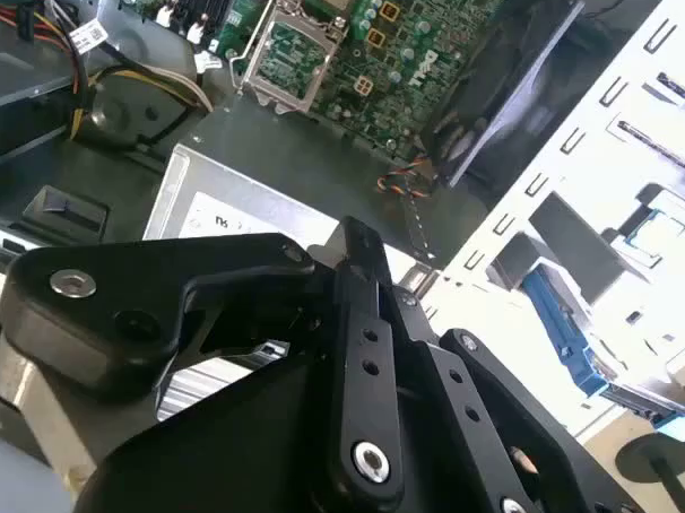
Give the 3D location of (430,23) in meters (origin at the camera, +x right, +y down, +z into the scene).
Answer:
(0.060, -0.159, 0.302)

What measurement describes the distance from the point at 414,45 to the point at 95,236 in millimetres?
238

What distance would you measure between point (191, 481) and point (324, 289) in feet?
0.206

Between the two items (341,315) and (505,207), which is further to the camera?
(505,207)

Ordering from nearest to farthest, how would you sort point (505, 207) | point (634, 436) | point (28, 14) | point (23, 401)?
1. point (23, 401)
2. point (505, 207)
3. point (28, 14)
4. point (634, 436)

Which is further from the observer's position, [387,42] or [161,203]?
[387,42]

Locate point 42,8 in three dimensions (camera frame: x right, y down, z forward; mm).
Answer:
(-191, -158, 281)

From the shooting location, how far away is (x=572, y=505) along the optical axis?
77 millimetres

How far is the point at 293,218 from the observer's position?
220 mm

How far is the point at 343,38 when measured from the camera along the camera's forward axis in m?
0.303

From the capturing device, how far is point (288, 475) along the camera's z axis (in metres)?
0.063

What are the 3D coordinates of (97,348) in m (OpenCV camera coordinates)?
(-0.035, 0.013, 0.063)

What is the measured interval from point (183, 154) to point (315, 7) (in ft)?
0.528

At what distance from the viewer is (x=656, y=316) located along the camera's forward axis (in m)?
0.452

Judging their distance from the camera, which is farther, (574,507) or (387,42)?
(387,42)

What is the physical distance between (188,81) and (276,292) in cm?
27.2

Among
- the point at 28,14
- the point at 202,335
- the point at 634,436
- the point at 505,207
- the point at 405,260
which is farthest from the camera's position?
the point at 634,436

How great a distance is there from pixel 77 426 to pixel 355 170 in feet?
0.837

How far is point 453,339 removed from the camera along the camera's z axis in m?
0.112

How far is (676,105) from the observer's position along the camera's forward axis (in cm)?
33.2

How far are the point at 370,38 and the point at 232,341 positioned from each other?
0.266 metres

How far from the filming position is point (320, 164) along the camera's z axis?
0.272m

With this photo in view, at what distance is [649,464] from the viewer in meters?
1.895
